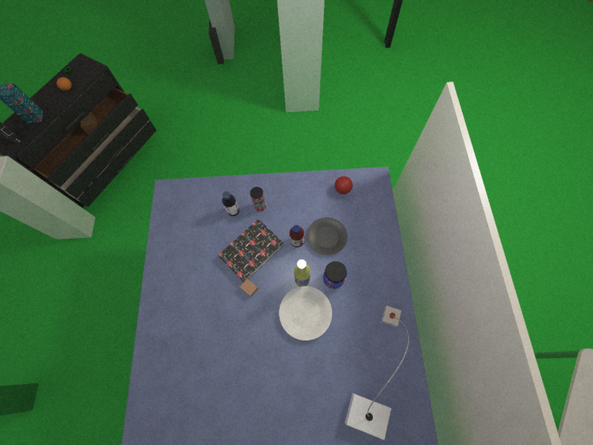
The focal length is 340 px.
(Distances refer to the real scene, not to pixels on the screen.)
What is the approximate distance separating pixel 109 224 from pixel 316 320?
1565 mm

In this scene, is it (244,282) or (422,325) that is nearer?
(244,282)

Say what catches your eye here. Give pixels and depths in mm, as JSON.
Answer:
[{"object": "plate", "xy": [305, 313], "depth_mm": 1301}, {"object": "block", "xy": [249, 288], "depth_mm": 1318}, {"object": "bottle", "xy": [230, 204], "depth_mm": 1371}]

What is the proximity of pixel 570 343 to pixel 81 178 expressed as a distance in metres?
2.815

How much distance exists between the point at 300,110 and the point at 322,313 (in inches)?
63.91

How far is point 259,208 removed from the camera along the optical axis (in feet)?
4.737

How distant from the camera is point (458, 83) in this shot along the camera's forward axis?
8.254 ft

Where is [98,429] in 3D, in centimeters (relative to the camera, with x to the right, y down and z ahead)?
(-99.5, 104.3, 171.1)

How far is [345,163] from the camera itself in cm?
227.5

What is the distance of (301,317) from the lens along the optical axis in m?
1.295

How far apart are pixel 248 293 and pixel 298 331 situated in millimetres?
236

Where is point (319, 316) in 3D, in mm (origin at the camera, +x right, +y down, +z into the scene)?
(89, 358, 1296)

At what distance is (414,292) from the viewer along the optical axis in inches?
60.35

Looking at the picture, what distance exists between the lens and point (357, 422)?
111.6 centimetres

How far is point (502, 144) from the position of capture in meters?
2.302

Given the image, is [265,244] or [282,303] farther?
[265,244]

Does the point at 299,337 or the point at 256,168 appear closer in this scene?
the point at 299,337

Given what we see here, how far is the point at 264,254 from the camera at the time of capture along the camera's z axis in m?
1.366
